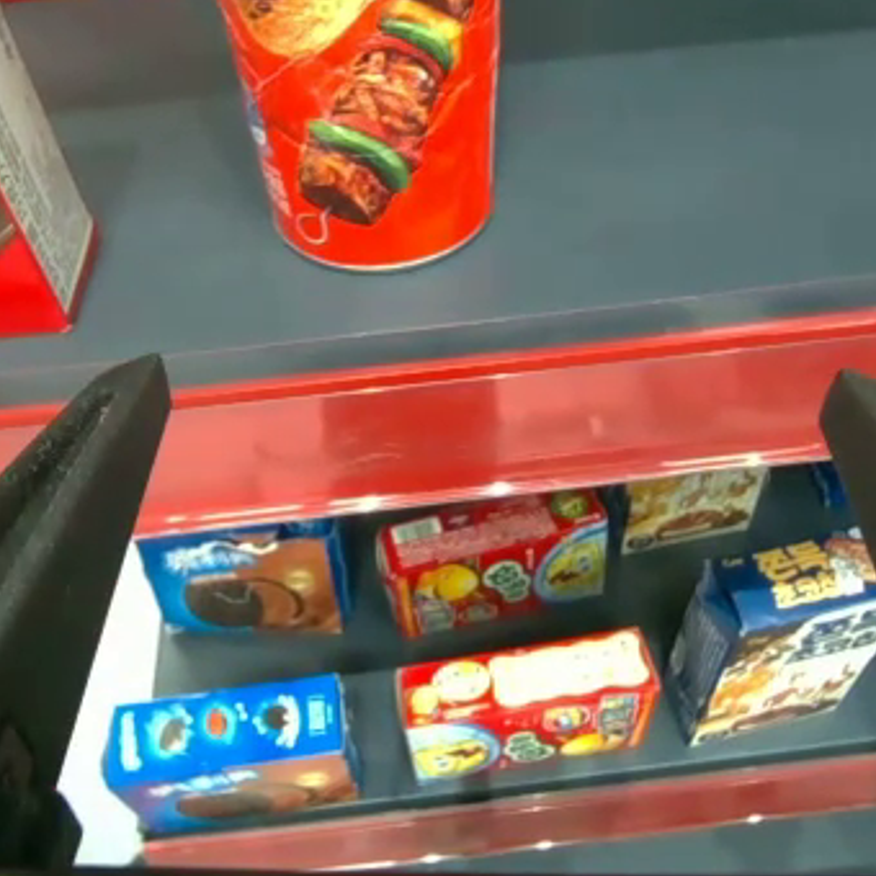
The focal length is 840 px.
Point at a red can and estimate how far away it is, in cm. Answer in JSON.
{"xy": [367, 45], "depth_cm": 18.3}
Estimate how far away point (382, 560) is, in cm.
53.1
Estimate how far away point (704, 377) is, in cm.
21.5
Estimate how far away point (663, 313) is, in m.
0.216
